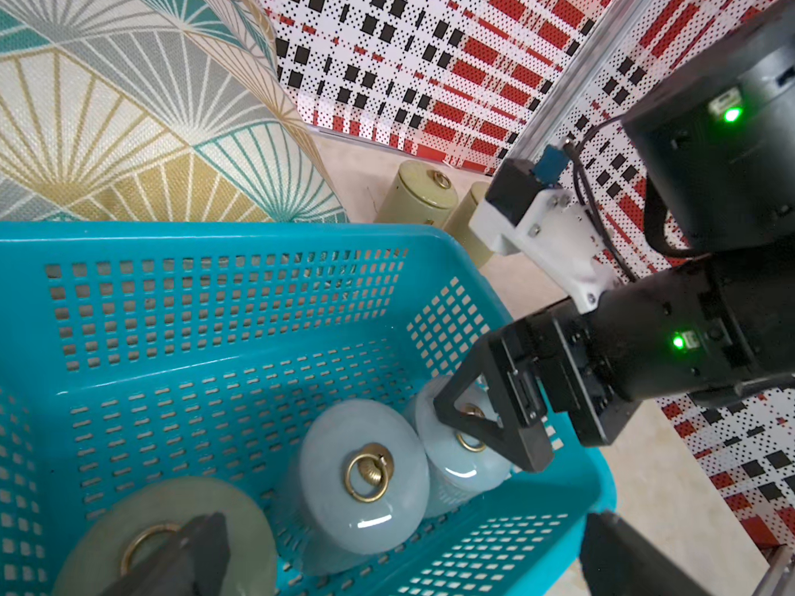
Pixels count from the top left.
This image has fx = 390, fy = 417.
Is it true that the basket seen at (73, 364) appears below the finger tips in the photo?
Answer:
No.
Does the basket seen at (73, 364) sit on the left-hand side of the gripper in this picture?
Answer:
yes
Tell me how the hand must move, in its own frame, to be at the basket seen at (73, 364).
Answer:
In the end effector's own frame, reaching the basket seen at (73, 364) takes a move of 20.6 cm to the left, 4.6 cm down and 14.1 cm forward.
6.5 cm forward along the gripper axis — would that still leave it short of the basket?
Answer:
yes
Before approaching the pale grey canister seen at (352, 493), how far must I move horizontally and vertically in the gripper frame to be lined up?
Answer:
You'd move 2.5 cm to the left and 7.9 cm down.
